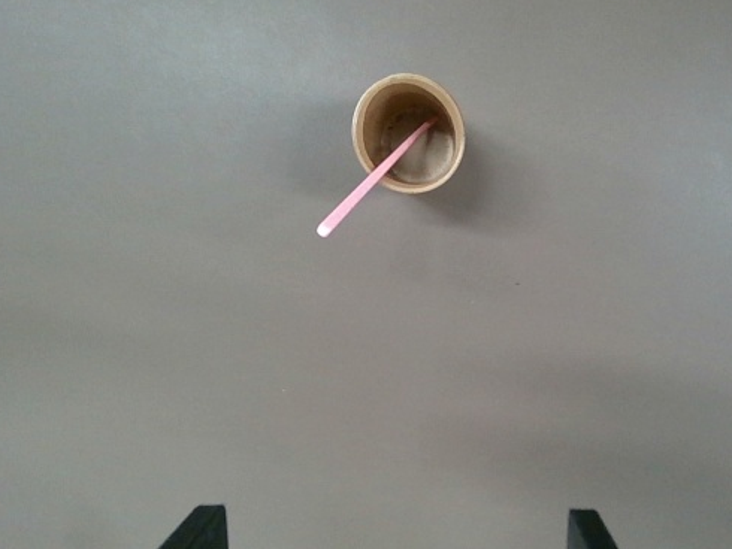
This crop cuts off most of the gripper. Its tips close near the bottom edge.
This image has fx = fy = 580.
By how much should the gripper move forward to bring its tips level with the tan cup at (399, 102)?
33.3 cm
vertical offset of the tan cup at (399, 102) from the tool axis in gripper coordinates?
Up 19.5 cm
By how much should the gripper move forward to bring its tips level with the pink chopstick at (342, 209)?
22.0 cm
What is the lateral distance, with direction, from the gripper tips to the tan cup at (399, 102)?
Left 2.0 cm
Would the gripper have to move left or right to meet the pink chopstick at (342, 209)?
Left
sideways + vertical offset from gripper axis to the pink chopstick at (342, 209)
Left 5.0 cm / up 10.1 cm
